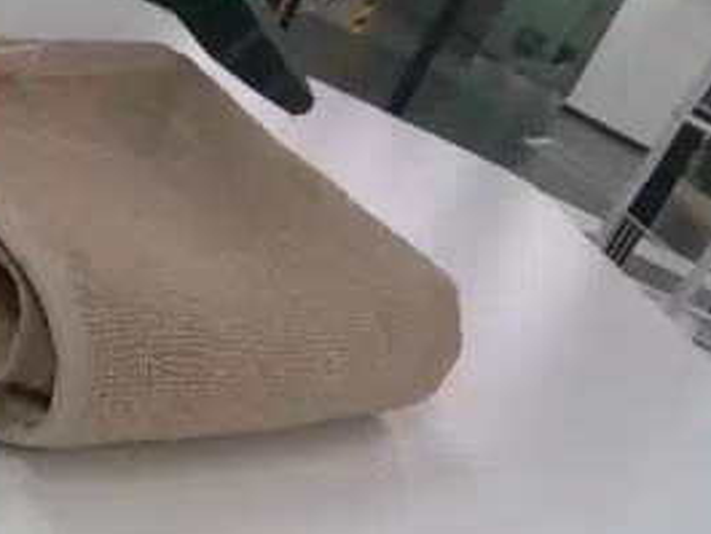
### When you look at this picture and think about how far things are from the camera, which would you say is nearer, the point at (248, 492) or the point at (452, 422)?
The point at (248, 492).

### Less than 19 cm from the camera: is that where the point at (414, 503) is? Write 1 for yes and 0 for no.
0

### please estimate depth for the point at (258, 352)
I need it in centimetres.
Roughly 29.6 cm.

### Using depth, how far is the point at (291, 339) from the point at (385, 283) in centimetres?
Roughly 6.3 cm.

